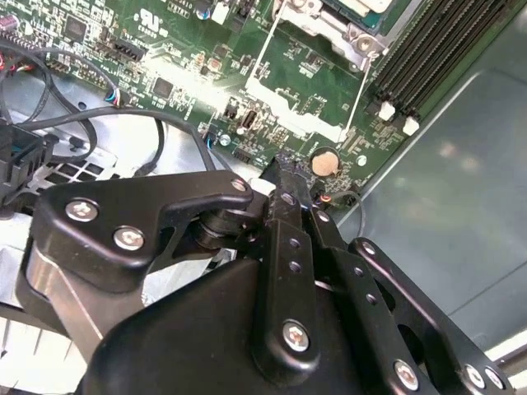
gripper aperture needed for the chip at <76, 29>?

Approx. 1.2 cm

